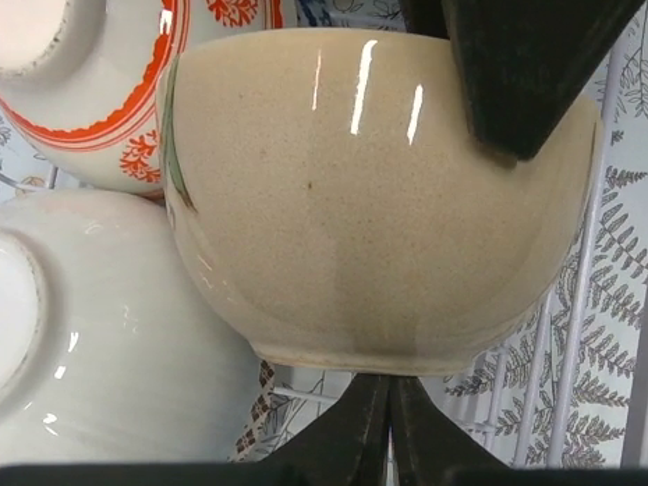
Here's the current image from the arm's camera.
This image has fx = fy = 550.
The red-patterned bowl located at 142,50 lies at a distance from the white bowl located at 87,329 of about 7.6 centimetres.
The beige bowl located at 379,217 has a width of 9.1 centimetres.
Along the camera's viewing axis, the white bowl located at 87,329 is 14.5 centimetres out.
The camera depth at the beige bowl located at 379,217 is 10.2 centimetres.
